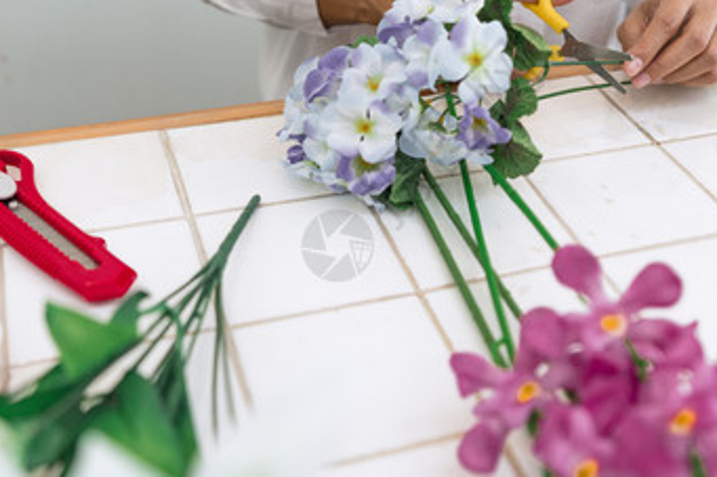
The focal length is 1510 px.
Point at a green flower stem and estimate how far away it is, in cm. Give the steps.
Pixel: (482, 244)
Opposite edges: (446, 87), (511, 360)
Apparent size = sqrt((511 - 446)^2 + (360 - 87)^2) = 281 px
Actual size: about 20.4 cm
Depth = focal length * actual size / apparent size = 1510 * 20.4 / 281 = 109.6 cm
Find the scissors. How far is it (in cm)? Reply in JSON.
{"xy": [570, 40], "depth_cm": 132.9}
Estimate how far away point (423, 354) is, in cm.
104.6
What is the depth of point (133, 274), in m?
1.084
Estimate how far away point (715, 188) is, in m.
1.231
